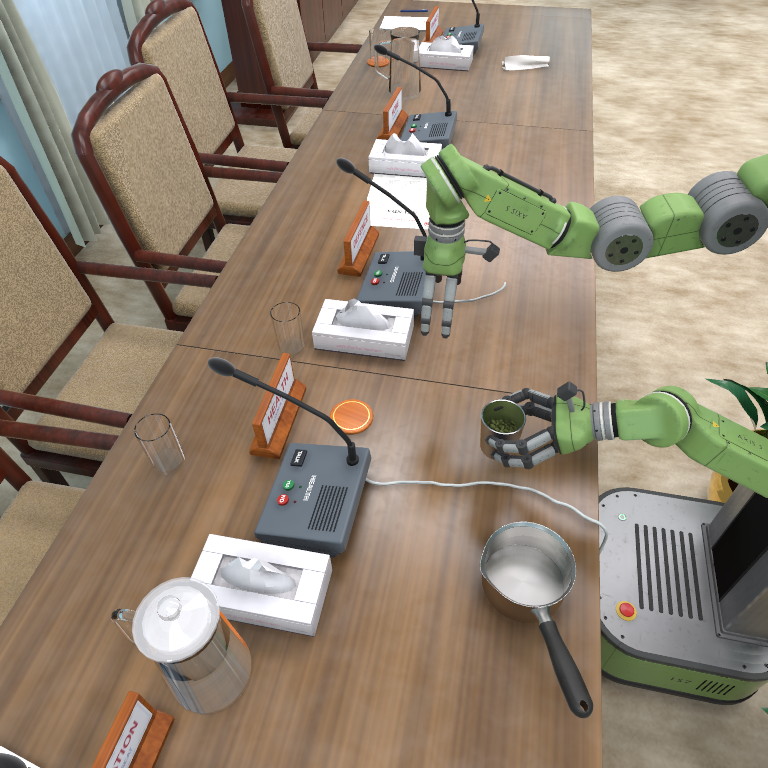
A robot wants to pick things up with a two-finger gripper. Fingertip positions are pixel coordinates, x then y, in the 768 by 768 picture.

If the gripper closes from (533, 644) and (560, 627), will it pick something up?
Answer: Yes

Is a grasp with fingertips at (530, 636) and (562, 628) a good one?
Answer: Yes

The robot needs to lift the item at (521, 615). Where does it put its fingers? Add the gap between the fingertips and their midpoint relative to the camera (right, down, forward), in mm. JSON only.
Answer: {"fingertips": [[532, 642], [561, 629]], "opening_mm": 48, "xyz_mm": [233, 359, 889]}

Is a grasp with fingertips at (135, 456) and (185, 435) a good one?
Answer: Yes

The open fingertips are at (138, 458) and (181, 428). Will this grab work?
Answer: Yes

